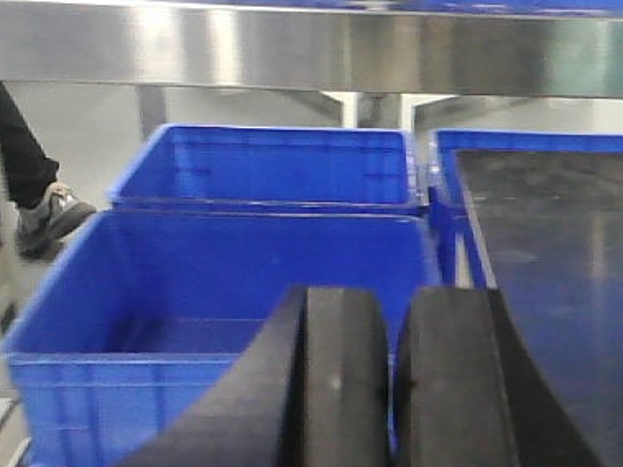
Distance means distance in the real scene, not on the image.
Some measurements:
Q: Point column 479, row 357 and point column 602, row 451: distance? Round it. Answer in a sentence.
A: That's roughly 25 cm.
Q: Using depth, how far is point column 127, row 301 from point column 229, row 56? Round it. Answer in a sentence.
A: That's roughly 52 cm.
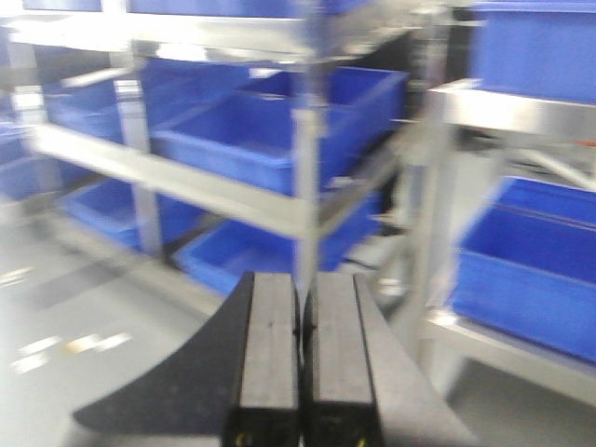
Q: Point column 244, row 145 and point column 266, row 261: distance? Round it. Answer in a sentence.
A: That's roughly 40 cm.
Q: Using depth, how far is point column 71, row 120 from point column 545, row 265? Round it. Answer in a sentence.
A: That's roughly 160 cm.
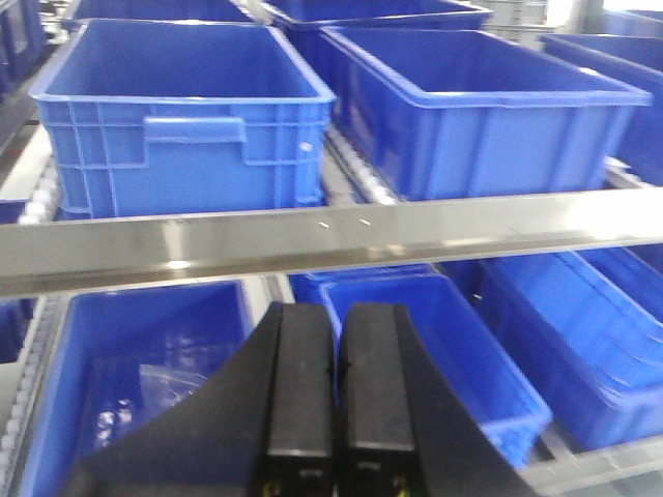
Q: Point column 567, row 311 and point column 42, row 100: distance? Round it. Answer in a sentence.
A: That's roughly 100 cm.
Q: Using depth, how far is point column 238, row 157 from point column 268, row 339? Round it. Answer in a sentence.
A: That's roughly 54 cm.
